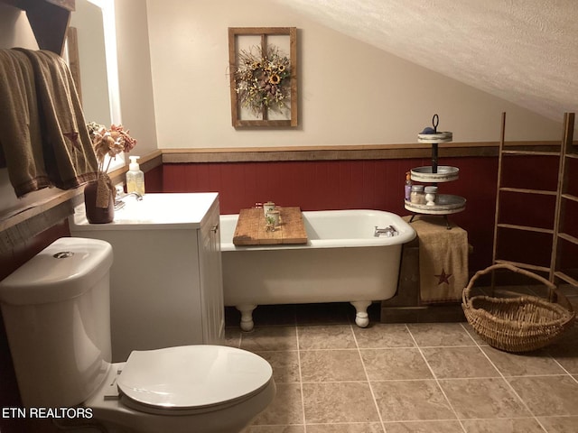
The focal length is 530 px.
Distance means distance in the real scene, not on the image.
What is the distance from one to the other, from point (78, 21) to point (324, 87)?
168 centimetres

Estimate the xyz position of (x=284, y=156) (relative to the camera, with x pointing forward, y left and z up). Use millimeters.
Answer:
(3682, 34, 416)

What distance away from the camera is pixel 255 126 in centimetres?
364

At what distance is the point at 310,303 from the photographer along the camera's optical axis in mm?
3445

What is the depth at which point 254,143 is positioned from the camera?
12.0ft

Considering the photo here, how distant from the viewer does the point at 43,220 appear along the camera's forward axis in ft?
5.85

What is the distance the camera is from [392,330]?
3.15m

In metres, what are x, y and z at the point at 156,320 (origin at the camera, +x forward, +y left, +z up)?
(2.11, 0.52, -0.41)

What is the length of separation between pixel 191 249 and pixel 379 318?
1.63 m

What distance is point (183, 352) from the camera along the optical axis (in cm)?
177

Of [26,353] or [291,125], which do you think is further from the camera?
[291,125]

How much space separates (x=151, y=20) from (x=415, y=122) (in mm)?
1902

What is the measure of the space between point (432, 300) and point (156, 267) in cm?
179

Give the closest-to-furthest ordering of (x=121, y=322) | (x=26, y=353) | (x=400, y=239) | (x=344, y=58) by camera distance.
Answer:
(x=26, y=353)
(x=121, y=322)
(x=400, y=239)
(x=344, y=58)

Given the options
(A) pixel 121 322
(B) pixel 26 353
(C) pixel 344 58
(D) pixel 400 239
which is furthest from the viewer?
(C) pixel 344 58

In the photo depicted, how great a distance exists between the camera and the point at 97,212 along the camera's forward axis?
2035 millimetres

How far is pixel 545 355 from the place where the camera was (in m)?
2.81

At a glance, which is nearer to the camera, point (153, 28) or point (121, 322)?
point (121, 322)

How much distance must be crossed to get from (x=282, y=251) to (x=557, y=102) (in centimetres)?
173

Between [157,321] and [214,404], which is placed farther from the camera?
[157,321]

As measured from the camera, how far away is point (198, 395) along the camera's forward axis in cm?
154

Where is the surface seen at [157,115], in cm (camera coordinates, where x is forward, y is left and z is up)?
(362, 89, 69)

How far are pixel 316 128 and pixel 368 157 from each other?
1.34 ft
